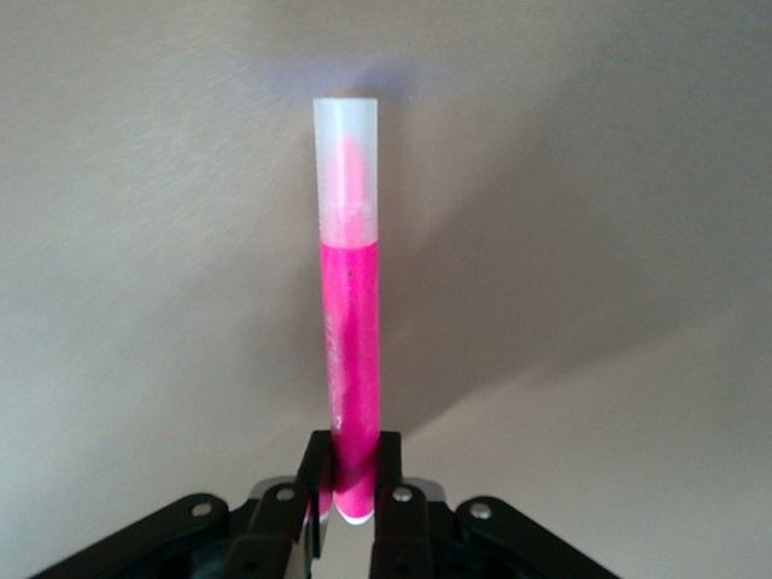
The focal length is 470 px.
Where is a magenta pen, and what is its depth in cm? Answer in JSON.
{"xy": [344, 121], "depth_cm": 11.4}
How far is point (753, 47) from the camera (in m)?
0.129
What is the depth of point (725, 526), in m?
0.212
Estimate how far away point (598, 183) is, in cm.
14.5
